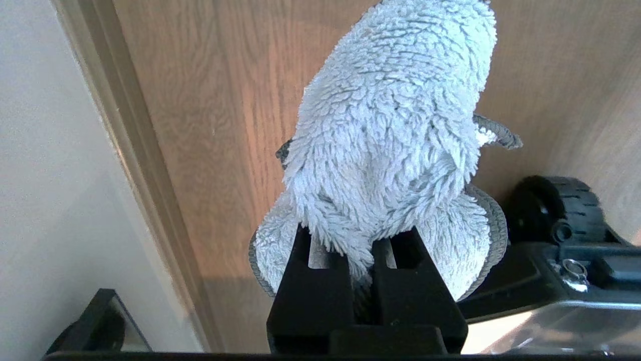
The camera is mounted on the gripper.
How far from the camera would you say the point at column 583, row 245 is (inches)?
Roughly 14.4 inches
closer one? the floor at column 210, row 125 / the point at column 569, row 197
The point at column 569, row 197
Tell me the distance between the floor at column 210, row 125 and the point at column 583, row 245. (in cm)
Roughly 51.1 centimetres
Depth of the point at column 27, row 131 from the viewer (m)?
Roughly 0.332 metres
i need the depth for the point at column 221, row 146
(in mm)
Roughly 516 millimetres
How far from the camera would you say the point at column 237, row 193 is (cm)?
Roughly 56.8 centimetres
